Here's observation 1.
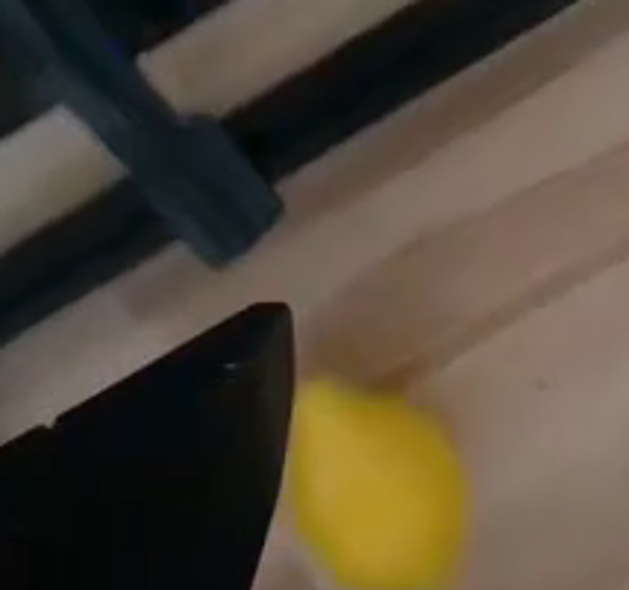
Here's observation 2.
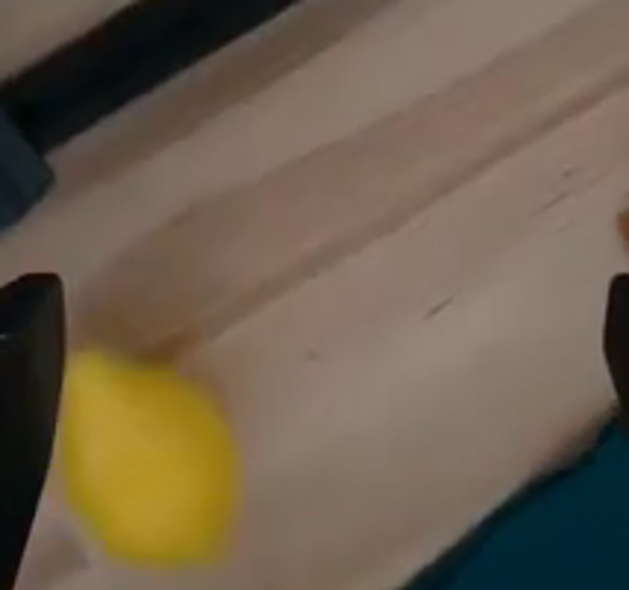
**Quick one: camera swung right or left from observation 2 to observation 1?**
left

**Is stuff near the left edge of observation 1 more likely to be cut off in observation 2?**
yes

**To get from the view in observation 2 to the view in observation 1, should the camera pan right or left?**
left

